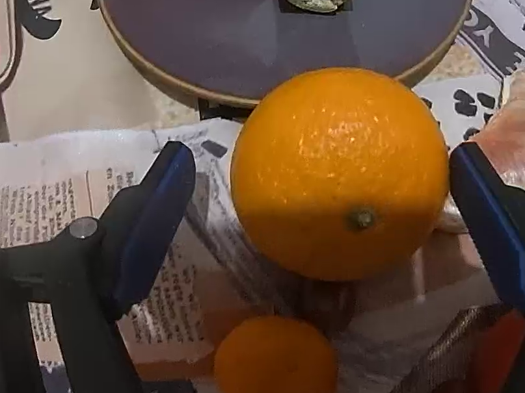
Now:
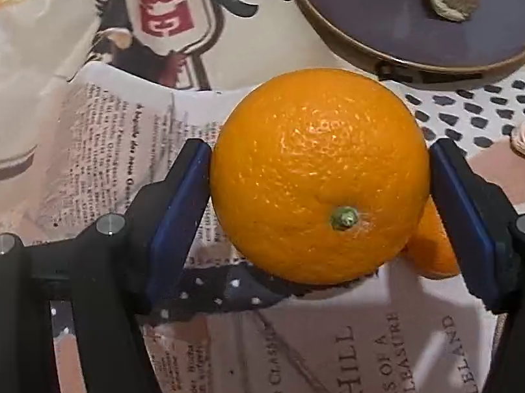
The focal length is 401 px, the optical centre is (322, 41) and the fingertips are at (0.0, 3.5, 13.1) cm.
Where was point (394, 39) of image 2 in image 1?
[223, 53]
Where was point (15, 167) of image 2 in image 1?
out of view
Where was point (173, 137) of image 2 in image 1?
out of view
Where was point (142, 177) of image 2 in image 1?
out of view
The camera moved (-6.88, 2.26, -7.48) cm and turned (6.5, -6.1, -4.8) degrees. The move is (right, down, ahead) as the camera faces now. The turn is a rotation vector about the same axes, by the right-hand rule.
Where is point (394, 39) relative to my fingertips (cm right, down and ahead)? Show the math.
Match in image 1: (223, 53)
Lens distortion: small
With the camera's turn undone = (223, 53) rotated by (-6.5, 6.1, 4.8) degrees = (264, 92)
Parallax in x = 264 - 394 = -130 px
Pixels from centre = 264 - 322 = -58 px
Depth = (focal length * move right - pixels from centre * move ahead) / parallax = (401 * (-6.88) - (-58) * (-7.48)) / (-130) = (-2758.88 - 433.84) / (-130) = -3192.72 / (-130) = 24.6 cm
Right of the camera = (x - centre x) * depth / focal length = (394 - 322) * 24.6 / 401 = 4.4 cm
Down from the camera = (y - centre y) * depth / focal length = (39 - 41) * 24.6 / 401 = -0.1 cm
From the fingertips = (right, down, depth) - fingertips = (4.4, -0.1, 24.6) - (0.0, 3.5, 13.1) = (4.4, -3.6, 11.5) cm
Between the fingers? no
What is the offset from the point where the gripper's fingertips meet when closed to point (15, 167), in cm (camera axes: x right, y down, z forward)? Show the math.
Match in image 1: out of view, so can't triangulate
Depth by eye ~ 17.8 cm
Right of the camera ~ -18.4 cm
Down from the camera ~ 7.5 cm
From the fingertips = (right, down, depth) - fingertips = (-18.4, 7.5, 17.8) - (0.0, 3.5, 13.1) = (-18.4, 4.0, 4.7) cm
Between the fingers? no
